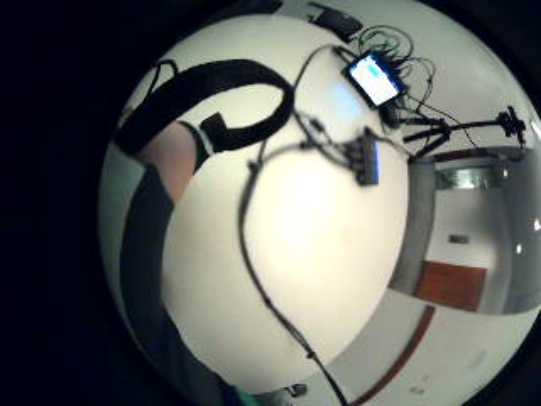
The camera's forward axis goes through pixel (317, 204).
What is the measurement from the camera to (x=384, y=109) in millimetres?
244

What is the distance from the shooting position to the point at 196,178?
10.7 cm

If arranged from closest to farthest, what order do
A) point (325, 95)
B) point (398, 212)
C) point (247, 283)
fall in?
1. point (247, 283)
2. point (325, 95)
3. point (398, 212)

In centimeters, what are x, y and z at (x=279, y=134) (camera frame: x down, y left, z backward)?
(-8.7, 4.6, -15.3)

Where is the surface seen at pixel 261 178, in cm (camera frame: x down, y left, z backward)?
(-2.9, 6.2, -14.4)

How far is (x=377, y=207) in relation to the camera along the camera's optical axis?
0.814 feet

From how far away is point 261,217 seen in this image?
0.476 ft

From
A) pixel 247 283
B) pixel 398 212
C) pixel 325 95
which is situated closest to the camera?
pixel 247 283

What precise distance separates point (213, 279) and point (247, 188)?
114mm

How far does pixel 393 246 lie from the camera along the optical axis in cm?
28.9

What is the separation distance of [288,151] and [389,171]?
223mm

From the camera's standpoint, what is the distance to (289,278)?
0.531ft

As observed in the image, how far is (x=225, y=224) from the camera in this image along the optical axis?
125 mm

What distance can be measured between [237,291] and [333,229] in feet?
0.506

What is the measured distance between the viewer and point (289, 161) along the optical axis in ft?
0.527

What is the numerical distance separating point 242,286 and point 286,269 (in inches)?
2.38

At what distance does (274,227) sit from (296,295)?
104 mm

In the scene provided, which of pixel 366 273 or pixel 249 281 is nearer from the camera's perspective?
pixel 249 281

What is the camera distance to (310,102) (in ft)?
0.564

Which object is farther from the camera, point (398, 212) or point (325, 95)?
point (398, 212)

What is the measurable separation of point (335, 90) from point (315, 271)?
30.6cm

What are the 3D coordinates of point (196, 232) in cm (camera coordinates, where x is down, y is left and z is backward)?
(2.9, 12.7, -10.8)

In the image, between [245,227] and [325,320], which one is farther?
[325,320]
